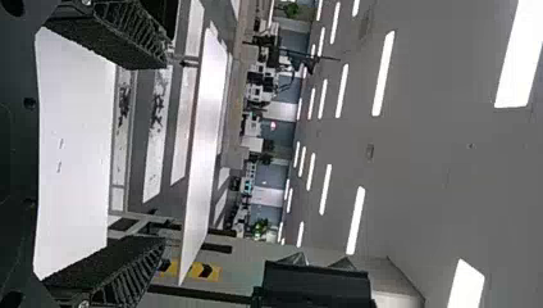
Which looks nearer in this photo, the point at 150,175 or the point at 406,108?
the point at 150,175

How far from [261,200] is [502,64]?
1156.8 centimetres

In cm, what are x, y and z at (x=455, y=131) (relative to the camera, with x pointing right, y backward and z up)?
(163.6, -245.5, 18.8)

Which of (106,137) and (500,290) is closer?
(106,137)

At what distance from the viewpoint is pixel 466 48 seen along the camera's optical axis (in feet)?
8.070

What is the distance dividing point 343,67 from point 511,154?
211.80 inches

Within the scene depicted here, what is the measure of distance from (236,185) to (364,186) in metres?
7.579

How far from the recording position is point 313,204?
8.067 metres

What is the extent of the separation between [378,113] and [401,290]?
2.569 m

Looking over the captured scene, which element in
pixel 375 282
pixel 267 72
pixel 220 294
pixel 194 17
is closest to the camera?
pixel 220 294

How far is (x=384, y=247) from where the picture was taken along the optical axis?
11.286 ft

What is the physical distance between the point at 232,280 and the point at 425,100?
8.882 feet

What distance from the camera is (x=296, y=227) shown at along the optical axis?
10.265 metres

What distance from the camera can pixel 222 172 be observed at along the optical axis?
7434mm

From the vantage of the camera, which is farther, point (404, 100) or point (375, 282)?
point (404, 100)

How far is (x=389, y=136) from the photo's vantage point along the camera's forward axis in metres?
3.773

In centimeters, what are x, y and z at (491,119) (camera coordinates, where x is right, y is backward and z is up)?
(165.0, -206.7, 24.6)

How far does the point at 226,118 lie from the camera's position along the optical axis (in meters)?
6.467

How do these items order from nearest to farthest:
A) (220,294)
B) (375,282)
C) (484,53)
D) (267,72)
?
(220,294), (484,53), (375,282), (267,72)

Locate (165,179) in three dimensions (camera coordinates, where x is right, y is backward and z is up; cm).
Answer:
(-118.6, -311.1, -29.5)

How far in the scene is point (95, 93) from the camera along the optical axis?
48.9cm

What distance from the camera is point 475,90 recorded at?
2.272 metres

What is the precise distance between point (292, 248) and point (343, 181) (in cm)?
272.8
